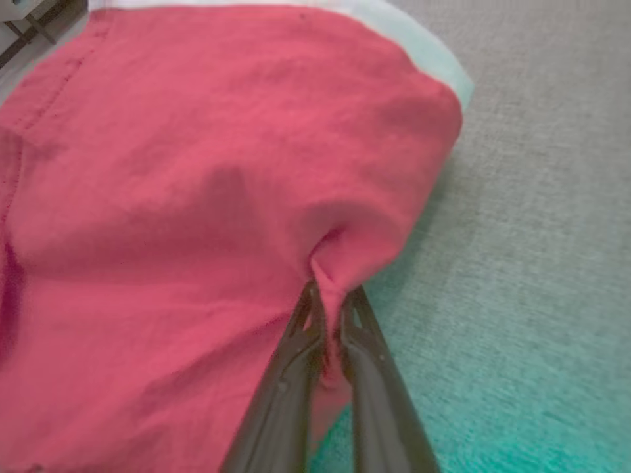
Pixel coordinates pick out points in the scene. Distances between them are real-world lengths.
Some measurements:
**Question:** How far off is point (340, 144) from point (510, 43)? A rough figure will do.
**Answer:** The estimated distance from point (340, 144) to point (510, 43) is 120 millimetres.

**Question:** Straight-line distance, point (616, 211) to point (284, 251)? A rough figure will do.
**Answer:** The distance from point (616, 211) to point (284, 251) is 101 millimetres.

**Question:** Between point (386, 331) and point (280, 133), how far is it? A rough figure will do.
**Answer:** The direct distance between point (280, 133) and point (386, 331) works out to 66 millimetres.

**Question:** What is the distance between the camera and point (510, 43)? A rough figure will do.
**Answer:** The picture puts point (510, 43) at a depth of 144 millimetres.

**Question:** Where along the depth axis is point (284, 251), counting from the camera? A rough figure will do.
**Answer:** The distance between the lens and point (284, 251) is 89 millimetres.

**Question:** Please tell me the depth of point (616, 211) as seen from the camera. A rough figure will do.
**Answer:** In this image, the depth of point (616, 211) is roughly 93 millimetres.

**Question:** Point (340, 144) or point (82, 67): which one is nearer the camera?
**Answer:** From the camera's viewpoint, the closer of point (340, 144) and point (82, 67) is point (340, 144).

